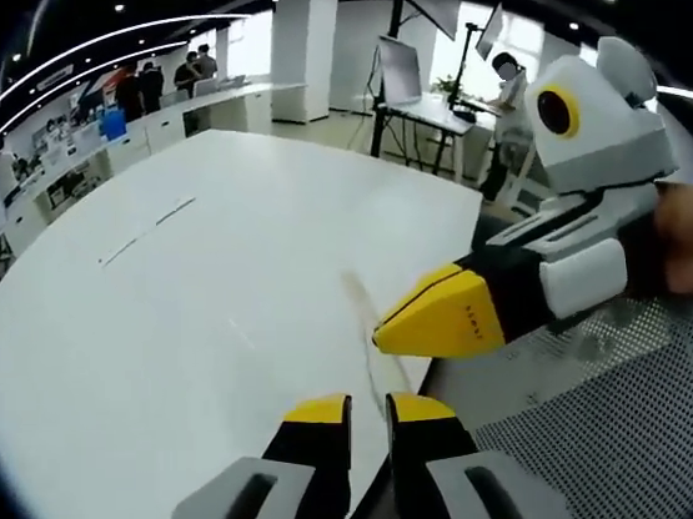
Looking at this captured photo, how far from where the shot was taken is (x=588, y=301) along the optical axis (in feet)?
0.19

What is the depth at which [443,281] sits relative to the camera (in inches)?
3.78

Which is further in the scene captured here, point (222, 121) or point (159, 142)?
point (222, 121)

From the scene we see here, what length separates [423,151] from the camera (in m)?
2.73

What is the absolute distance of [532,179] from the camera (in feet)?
4.21

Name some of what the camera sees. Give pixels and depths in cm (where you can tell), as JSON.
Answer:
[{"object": "monitor stand", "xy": [400, 77], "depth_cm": 73.2}, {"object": "grey mesh chair", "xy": [618, 408]}, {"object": "white table", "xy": [181, 321], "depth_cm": 30.2}, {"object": "clear resealable bag", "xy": [362, 302]}]

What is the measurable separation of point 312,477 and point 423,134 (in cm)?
308.4

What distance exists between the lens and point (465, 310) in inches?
3.10

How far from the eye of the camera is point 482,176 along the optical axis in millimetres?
2539

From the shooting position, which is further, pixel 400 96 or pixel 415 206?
pixel 400 96

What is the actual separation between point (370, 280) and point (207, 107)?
3530 millimetres

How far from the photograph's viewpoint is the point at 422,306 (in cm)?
8.7

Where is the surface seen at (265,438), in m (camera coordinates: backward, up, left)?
(-0.209, -0.175, 0.084)

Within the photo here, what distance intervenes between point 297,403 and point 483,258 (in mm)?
233

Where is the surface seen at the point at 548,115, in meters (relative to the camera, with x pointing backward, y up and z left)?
(-0.084, 0.071, -0.094)

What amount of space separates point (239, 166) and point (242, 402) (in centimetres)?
63.6

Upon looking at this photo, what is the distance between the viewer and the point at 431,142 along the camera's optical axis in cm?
264.3
